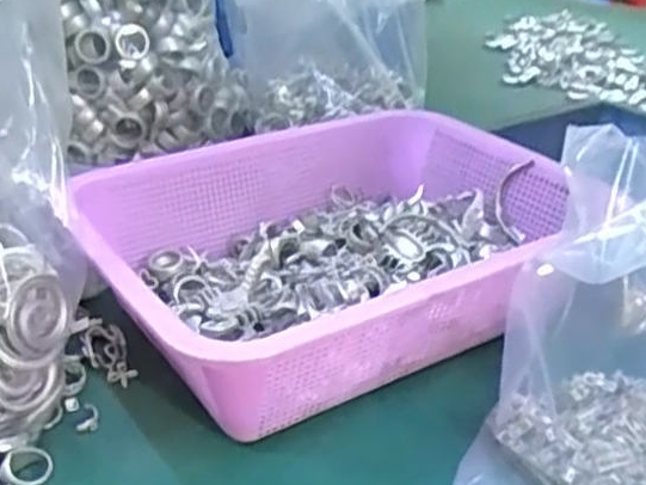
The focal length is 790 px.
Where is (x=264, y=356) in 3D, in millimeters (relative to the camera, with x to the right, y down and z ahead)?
(-25, 48, 334)

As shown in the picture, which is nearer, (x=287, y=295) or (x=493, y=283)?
(x=493, y=283)

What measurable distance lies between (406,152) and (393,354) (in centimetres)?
22.2

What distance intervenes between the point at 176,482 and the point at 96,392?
8.2 centimetres

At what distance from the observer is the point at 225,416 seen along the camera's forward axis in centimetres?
37.5

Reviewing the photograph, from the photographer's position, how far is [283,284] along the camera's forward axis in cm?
46.7

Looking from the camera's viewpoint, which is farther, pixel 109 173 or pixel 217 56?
pixel 217 56

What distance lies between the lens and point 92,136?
59.2 cm

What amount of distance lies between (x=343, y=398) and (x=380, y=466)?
0.046 metres

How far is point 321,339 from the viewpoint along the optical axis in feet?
1.142

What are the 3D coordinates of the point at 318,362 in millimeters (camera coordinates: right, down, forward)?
(-2, 56, 368)

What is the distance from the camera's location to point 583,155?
14.84 inches

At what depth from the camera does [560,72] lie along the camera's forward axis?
0.935m

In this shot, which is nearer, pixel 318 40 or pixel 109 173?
pixel 109 173

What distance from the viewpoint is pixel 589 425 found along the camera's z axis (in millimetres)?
378

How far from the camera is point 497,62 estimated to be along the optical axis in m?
0.999

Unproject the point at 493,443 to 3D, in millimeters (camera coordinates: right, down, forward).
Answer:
(87, 102, 401)

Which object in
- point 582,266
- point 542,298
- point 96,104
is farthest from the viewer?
point 96,104

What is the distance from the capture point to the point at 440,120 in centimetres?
62.0

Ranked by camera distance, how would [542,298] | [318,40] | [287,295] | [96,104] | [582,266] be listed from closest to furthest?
[582,266] < [542,298] < [287,295] < [96,104] < [318,40]

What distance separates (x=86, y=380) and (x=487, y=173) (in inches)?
12.08

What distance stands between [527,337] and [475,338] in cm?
5.8

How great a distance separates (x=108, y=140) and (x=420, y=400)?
318 mm
